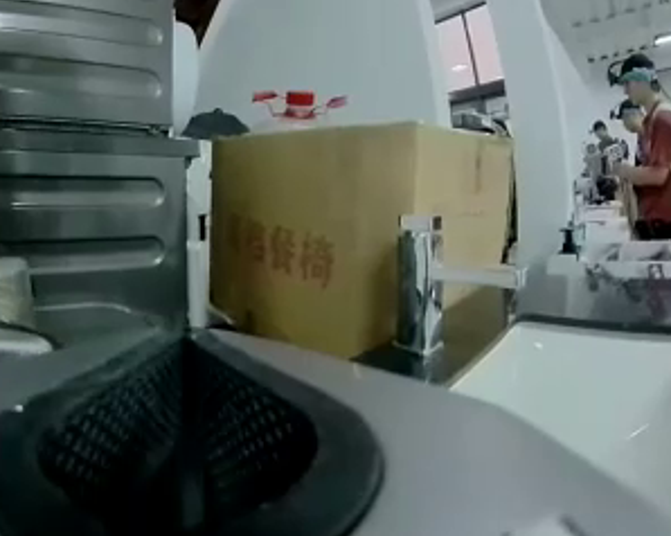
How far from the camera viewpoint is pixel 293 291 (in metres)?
0.666

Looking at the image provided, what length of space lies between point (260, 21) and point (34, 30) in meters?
1.311

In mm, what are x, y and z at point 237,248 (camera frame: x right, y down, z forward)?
(-217, -38, 765)

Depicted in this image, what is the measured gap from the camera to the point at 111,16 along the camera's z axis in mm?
336

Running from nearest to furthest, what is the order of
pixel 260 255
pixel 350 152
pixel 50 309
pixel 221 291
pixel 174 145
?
pixel 50 309 → pixel 174 145 → pixel 350 152 → pixel 260 255 → pixel 221 291

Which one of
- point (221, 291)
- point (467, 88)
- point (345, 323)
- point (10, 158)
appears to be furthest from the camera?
point (467, 88)

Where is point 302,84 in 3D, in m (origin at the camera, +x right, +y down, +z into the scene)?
(-0.087, -0.708, 1.230)

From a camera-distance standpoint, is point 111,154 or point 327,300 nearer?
point 111,154

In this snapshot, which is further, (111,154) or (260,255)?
(260,255)

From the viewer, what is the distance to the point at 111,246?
423mm

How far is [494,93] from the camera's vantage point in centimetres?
494.9

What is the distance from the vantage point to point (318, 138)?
565mm

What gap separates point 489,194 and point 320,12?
3.111ft

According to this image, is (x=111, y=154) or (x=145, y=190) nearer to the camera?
(x=111, y=154)

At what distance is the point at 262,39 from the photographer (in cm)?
130.4

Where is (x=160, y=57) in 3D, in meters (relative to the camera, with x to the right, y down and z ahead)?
(-0.255, -0.328, 0.413)

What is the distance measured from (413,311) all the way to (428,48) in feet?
2.833

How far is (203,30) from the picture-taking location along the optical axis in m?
1.535

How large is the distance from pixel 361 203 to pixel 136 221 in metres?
0.348

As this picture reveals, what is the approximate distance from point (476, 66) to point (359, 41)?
4729 mm

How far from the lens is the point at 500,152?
0.733 m

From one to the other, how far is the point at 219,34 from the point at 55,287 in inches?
66.89

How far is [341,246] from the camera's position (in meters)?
0.582
